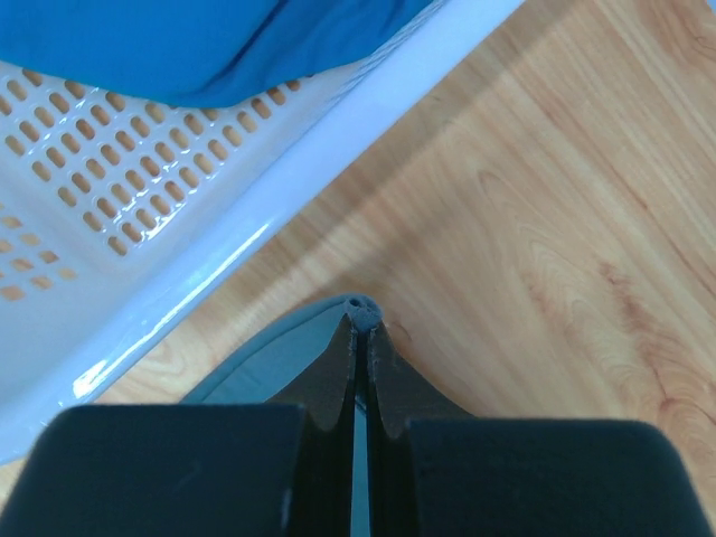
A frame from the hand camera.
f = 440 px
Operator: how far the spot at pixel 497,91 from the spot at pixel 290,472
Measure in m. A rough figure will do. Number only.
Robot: 0.23
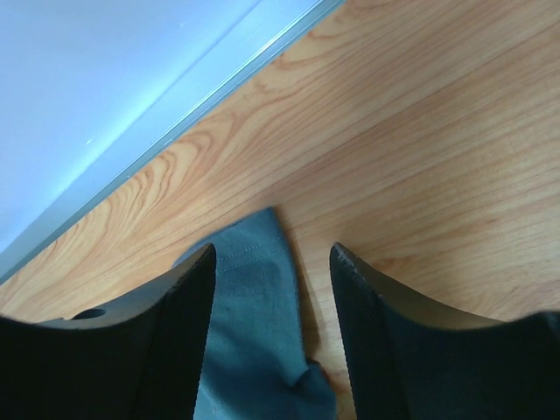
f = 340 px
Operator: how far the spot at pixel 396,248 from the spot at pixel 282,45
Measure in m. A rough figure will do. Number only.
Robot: 0.10
